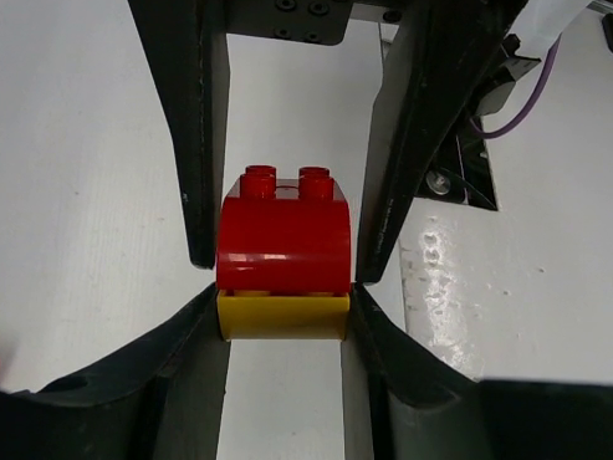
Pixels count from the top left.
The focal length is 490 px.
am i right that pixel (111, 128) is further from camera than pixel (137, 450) Yes.
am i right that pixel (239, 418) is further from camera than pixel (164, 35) Yes.
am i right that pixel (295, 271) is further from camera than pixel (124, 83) No.
